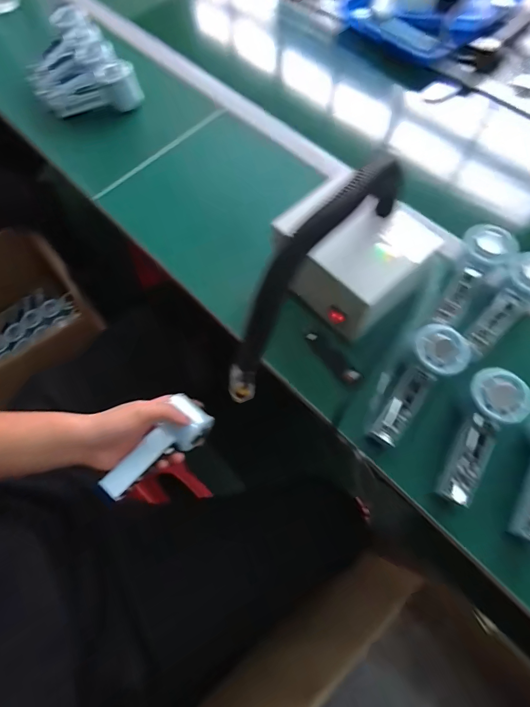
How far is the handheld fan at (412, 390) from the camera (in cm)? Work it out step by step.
Endpoints: (458, 332), (365, 435)
True size ≈ 16.2 cm
Apparent size = √((458 − 365)² + (435 − 332)²) = 139 px
Focal length ≈ 380 px
Depth = focal length × true size / apparent size = 380 × 16.2 / 139 = 44.3 cm
